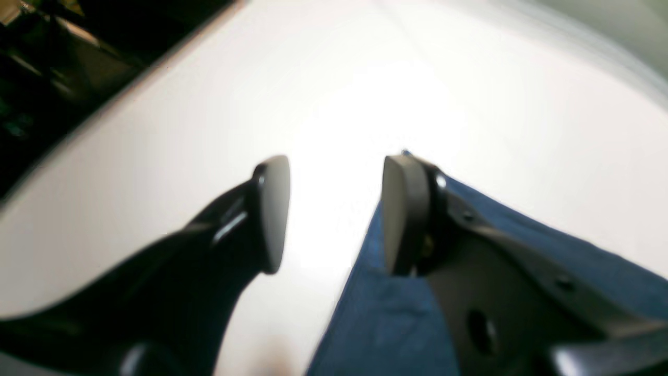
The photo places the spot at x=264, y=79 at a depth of 13.3 inches.
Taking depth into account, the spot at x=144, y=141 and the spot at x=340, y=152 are 7.6 inches apart.
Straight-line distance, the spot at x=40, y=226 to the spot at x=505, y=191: 17.1 inches.
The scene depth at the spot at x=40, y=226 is 8.9 inches.
